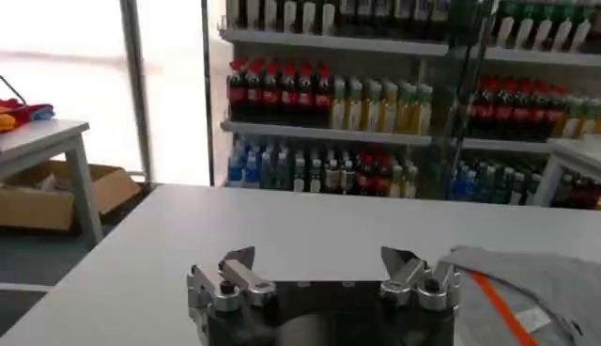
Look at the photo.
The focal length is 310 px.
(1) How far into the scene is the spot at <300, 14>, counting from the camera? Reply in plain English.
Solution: I'd say 119 centimetres.
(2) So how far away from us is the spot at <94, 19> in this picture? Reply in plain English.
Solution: It's 177 centimetres away.
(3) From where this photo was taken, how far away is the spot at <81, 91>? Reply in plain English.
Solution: Its depth is about 193 centimetres.
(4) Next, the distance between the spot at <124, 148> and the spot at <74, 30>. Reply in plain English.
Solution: Close to 73 centimetres.
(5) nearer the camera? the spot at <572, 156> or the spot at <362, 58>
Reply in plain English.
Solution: The spot at <572, 156> is nearer.
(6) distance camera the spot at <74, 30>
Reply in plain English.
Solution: Roughly 179 centimetres from the viewpoint.
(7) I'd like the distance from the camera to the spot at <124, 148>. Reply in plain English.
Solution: Roughly 206 centimetres.
